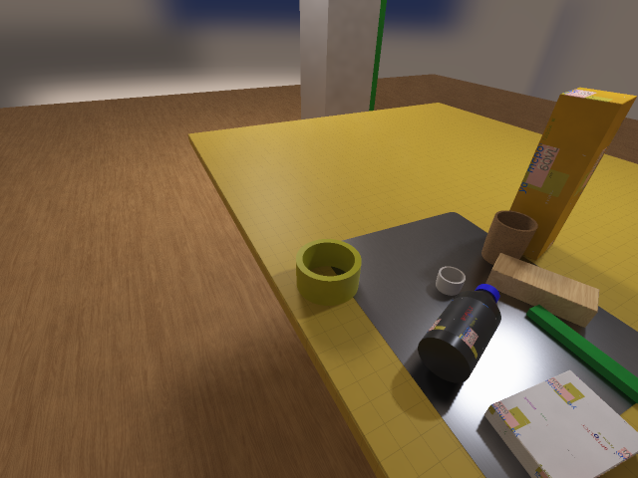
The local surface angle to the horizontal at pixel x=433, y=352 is 90 degrees.
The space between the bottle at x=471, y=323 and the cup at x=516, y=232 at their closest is 109 mm.
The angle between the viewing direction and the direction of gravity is 54 degrees.
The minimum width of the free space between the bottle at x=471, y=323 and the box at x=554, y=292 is 51 mm.
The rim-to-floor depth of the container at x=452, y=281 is 19 mm.
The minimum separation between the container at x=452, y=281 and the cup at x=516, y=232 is 86 mm.
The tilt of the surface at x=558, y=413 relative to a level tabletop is 0 degrees.
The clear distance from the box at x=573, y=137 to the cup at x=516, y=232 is 9 mm.
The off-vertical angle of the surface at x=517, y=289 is 0 degrees.
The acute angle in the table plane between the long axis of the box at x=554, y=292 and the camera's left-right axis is 38 degrees.
